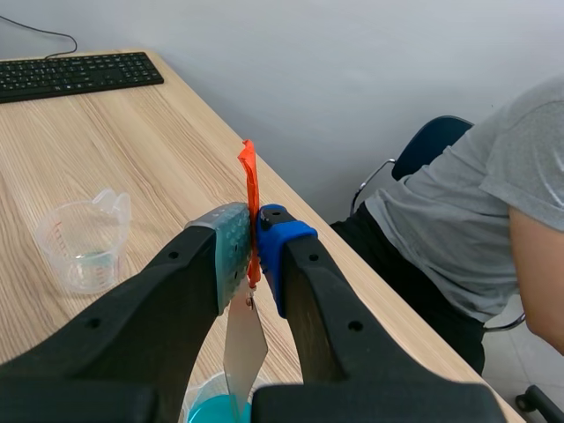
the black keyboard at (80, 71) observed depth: 69.9 cm
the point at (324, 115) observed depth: 96.3 cm
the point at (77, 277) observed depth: 38.0 cm
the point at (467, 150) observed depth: 69.2 cm
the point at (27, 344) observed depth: 37.3 cm
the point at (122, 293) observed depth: 7.0 cm
